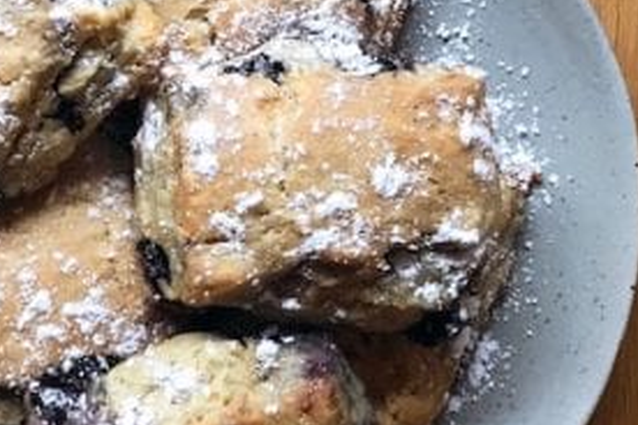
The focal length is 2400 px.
Question: need distance the spot at 137,58 to the plate at pixel 449,15
A) 9 centimeters
B) 5 centimeters
Answer: A

Question: Does the pile of pastry sit beyond the 100 centimeters mark from the camera?
A) Yes
B) No
Answer: B

Question: How far away from the viewer does the plate at pixel 449,15 sit?
A) 276 centimeters
B) 31 centimeters
C) 133 centimeters
D) 64 centimeters
Answer: D

Question: What's the range from the camera to the scone at pixel 322,192?
A) 32 centimeters
B) 58 centimeters
Answer: B

